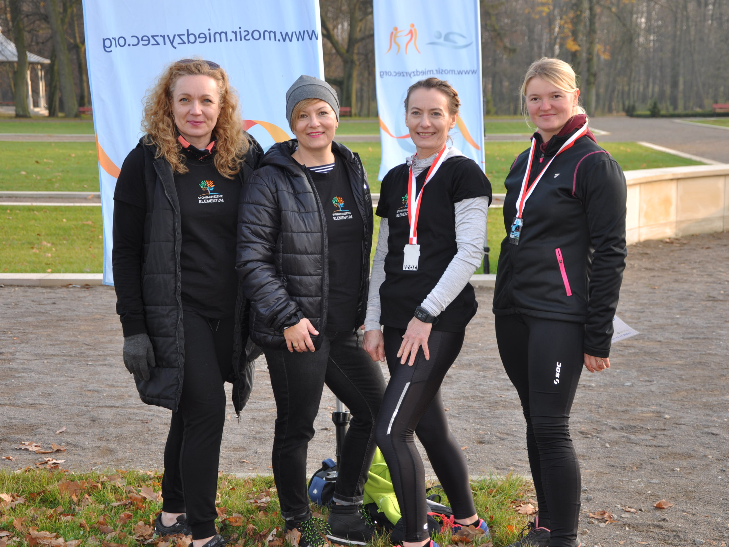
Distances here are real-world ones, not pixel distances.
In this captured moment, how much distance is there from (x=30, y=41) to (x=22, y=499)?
5273cm

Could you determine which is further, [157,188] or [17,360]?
[17,360]

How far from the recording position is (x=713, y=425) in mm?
4780

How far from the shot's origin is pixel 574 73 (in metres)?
3.00

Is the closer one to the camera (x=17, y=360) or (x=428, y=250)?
(x=428, y=250)

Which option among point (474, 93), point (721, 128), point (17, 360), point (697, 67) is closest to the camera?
point (17, 360)

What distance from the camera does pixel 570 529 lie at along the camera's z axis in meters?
2.96

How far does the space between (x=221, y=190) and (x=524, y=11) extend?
6534 cm

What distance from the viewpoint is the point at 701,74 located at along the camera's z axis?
74323mm

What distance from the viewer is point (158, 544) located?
134 inches

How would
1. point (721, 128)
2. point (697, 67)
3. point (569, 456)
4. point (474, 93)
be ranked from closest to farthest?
point (569, 456) < point (474, 93) < point (721, 128) < point (697, 67)

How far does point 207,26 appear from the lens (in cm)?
431

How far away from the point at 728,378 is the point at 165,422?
4199mm

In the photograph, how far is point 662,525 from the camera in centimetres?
356

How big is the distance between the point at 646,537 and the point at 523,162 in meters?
1.86

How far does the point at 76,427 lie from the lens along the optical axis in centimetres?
486

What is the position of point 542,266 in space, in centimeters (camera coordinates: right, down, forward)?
(71, -3, 294)

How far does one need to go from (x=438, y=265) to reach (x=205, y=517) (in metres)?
1.48

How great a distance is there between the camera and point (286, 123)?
437 cm

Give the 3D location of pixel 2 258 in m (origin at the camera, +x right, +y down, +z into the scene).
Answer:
(-4.69, -0.19, 9.68)

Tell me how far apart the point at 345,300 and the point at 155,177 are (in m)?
0.93

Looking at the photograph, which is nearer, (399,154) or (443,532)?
(443,532)

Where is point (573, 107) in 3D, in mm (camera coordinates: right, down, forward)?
(857, -680, 3025)
